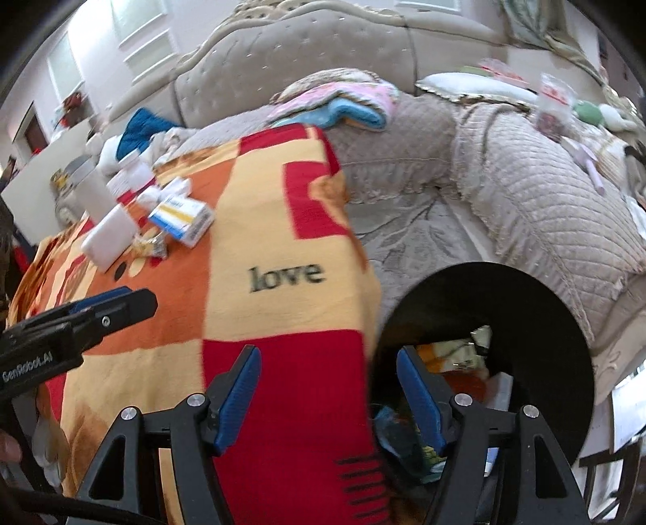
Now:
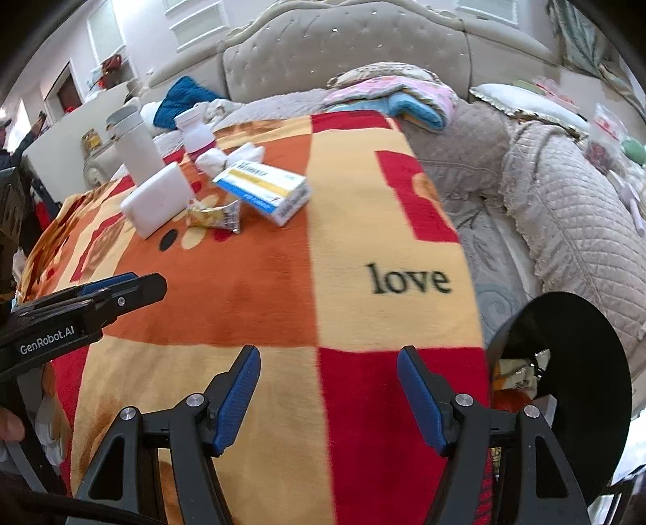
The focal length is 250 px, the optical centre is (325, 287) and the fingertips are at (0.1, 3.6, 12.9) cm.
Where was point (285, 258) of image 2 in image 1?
[191, 274]
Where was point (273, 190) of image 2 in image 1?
[184, 218]
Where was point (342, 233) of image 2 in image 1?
[236, 245]
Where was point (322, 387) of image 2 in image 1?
[202, 369]
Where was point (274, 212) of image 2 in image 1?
[183, 237]
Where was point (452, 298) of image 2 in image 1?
[323, 286]
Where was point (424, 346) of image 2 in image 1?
[288, 332]
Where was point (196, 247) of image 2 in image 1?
[138, 274]
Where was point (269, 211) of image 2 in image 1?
[179, 237]
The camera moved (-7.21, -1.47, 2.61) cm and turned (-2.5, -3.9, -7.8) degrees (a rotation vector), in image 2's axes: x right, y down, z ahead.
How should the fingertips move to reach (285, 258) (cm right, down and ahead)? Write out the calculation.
In image 1: (191, 274)
Lens distortion: too large to triangulate
Depth by eye: about 17.9 cm
Right of the camera = (x - centre x) * depth / focal length = (285 - 325) * 17.9 / 250 = -2.9 cm
Down from the camera = (y - centre y) * depth / focal length = (258 - 287) * 17.9 / 250 = -2.1 cm
Offset = (right, down, depth) - fingertips = (-2.9, -2.1, 17.9) - (0.1, 3.6, 12.9) = (-3.0, -5.7, 5.0) cm
Would closing now pinch that exact spot? no
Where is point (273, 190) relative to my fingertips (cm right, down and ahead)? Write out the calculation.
In image 1: (184, 218)
Lens distortion: too large to triangulate
Depth by eye: about 19.2 cm
Right of the camera: about -4.2 cm
Down from the camera: about -8.0 cm
Offset = (right, down, depth) - fingertips = (-4.2, -8.0, 19.2) - (0.1, 3.6, 12.9) = (-4.3, -11.6, 6.3) cm
Would closing now pinch that exact spot? no
